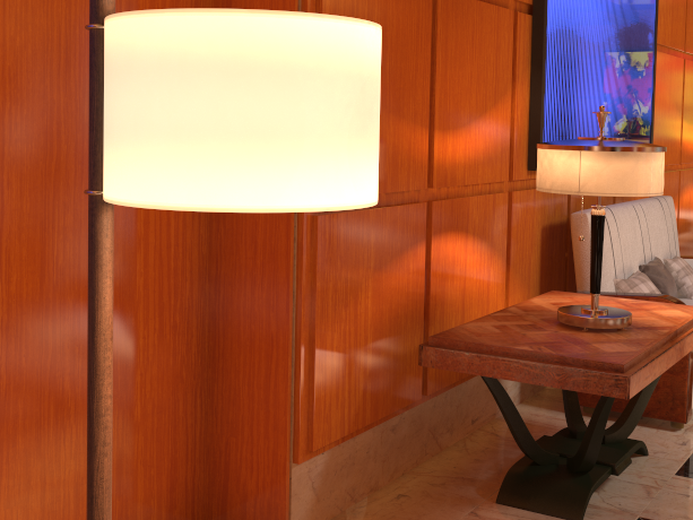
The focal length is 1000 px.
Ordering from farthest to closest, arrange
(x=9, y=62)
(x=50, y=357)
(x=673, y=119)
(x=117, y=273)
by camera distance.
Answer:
(x=673, y=119)
(x=117, y=273)
(x=50, y=357)
(x=9, y=62)

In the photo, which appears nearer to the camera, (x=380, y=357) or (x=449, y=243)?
(x=380, y=357)

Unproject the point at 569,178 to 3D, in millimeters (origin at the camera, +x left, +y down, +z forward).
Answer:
(-775, -286, 3475)

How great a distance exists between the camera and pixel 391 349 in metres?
3.62

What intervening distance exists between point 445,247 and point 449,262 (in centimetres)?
8

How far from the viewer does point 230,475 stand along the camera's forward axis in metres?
3.31

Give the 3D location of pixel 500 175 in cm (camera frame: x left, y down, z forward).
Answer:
(-67, -37, 434)

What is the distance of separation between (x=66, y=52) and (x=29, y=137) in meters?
0.26

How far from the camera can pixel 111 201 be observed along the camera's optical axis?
3.36 ft

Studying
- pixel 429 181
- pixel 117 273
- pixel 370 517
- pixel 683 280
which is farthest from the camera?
pixel 683 280

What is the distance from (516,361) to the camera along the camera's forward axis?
10.8ft

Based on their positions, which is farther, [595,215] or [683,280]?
[683,280]

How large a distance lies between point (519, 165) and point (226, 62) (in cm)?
371

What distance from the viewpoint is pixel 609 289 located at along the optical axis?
480cm

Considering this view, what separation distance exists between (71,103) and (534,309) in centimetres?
209

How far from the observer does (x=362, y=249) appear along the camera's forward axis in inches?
133

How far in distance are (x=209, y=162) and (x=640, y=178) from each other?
274 cm

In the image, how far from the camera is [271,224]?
3.12 meters

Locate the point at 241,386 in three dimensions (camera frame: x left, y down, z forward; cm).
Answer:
(34, 40, 325)

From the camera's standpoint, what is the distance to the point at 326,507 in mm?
3416

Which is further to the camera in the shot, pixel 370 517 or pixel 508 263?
pixel 508 263

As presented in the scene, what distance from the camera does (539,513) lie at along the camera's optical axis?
3.53 meters

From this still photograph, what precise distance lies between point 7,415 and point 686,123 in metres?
5.88
